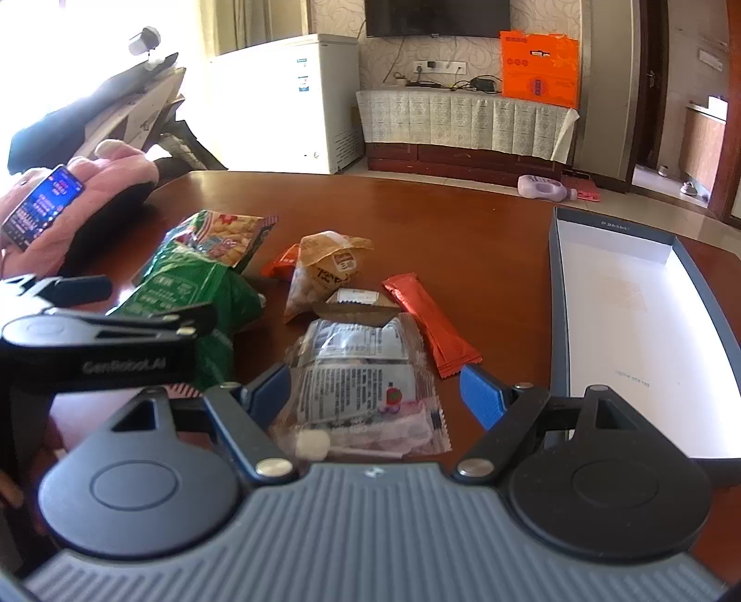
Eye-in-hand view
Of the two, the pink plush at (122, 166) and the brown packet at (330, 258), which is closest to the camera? It looks like the brown packet is nearer.
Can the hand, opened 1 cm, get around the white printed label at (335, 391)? no
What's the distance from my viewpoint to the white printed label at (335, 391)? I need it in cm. Its depth is about 19.5 cm.
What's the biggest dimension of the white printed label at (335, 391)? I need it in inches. I'd say 2.8 in.
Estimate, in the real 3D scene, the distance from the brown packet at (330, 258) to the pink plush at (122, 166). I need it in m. That's roughly 0.504 m.
